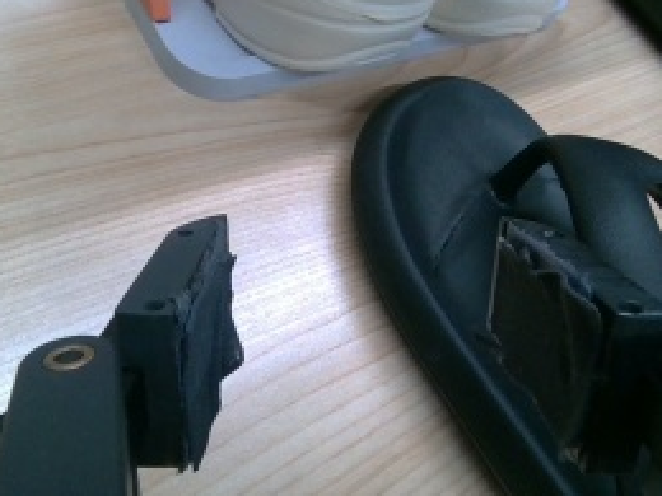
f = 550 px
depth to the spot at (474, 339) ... 17.7 cm
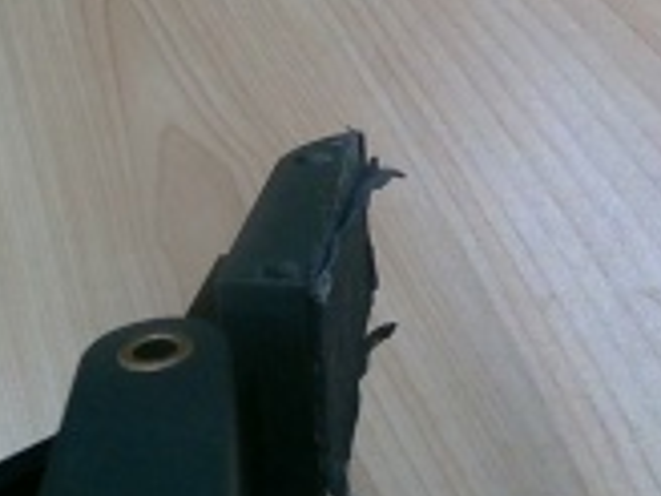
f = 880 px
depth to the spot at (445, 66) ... 22.3 cm
